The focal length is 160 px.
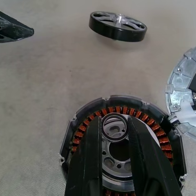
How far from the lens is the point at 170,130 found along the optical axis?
0.129 m

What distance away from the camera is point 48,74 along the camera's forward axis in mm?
198

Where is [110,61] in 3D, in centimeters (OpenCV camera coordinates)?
(1.7, -4.9, 21.4)

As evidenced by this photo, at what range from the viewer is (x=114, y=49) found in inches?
9.03

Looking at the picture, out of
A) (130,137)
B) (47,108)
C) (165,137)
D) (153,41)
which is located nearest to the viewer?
(130,137)

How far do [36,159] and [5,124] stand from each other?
49 mm

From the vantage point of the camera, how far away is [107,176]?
0.110m

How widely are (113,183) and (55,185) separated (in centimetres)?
4.6

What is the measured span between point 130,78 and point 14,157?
0.145 metres

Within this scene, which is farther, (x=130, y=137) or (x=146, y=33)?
(x=146, y=33)

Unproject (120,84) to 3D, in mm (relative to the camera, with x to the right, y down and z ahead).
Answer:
(26, -15, 189)

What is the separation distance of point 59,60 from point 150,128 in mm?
146

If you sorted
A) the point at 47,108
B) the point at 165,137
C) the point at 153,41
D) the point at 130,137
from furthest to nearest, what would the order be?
the point at 153,41, the point at 47,108, the point at 165,137, the point at 130,137

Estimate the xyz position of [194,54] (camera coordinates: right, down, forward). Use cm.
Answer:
(8.1, -3.6, 13.4)

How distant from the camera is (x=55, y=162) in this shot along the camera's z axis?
0.437 feet

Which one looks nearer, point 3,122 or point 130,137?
point 130,137

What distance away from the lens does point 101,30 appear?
212mm

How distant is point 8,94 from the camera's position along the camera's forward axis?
17.6 cm

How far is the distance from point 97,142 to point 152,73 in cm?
15.1

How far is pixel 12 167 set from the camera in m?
0.130

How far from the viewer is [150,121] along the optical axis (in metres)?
0.136

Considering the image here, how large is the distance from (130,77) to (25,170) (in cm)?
14.4

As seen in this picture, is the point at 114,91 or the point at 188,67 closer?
the point at 188,67
